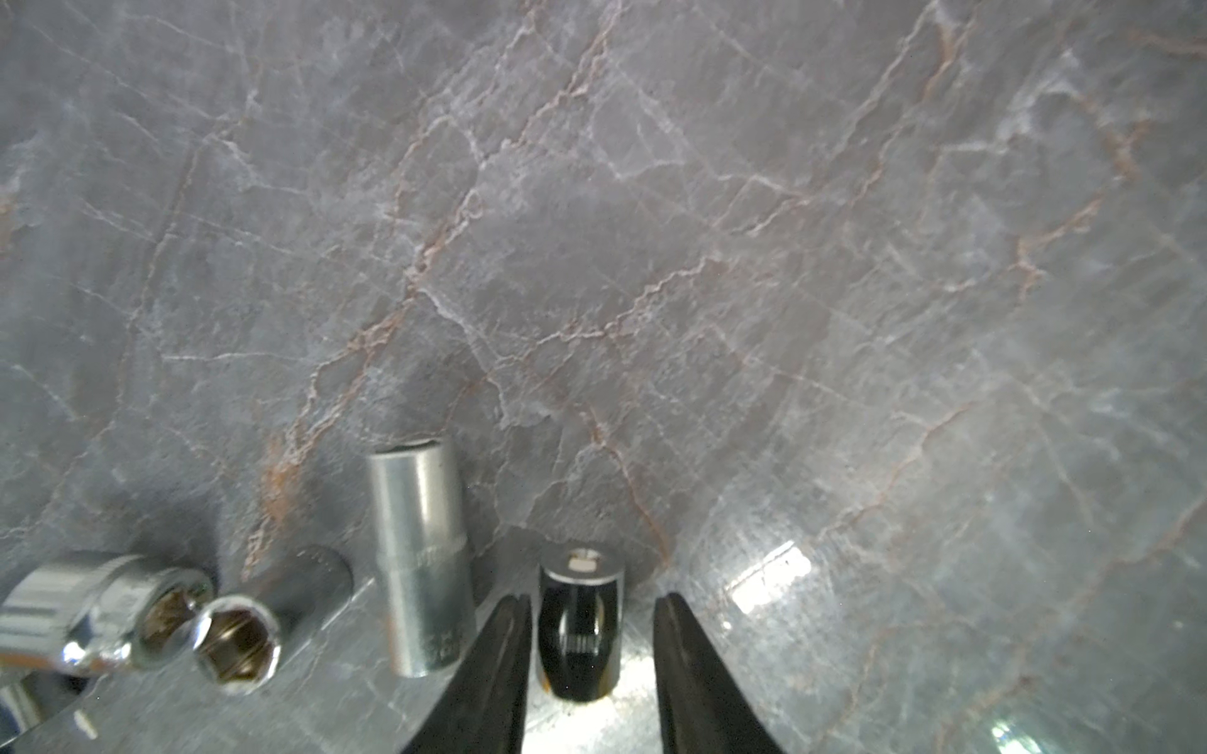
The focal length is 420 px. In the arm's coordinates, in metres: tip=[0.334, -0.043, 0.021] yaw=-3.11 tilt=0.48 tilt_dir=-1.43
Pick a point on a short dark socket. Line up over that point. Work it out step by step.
Short dark socket: at (579, 626)
Going straight down, the gripper lands at: (593, 616)
Error right in the image ≈ -0.003 m
Error up in the image ≈ 0.002 m
Image right, in the arm's axes = (cos(yaw), sin(yaw)) = (cos(-3.11), sin(-3.11)) = (-1.000, -0.032)
Image up, in the arm's axes = (-sin(yaw), cos(yaw)) = (0.032, -1.000)
Move = error right × image right + error up × image up = -0.003 × (-1.000, -0.032) + 0.002 × (0.032, -1.000) = (0.003, -0.002) m
New position = tip + move = (0.334, -0.043) + (0.003, -0.002) = (0.337, -0.045) m
Length of the move = √(0.003² + (-0.002)²) = 0.004 m
Lined up before moving (within 0.02 m)? 0.004 < 0.02, so yes
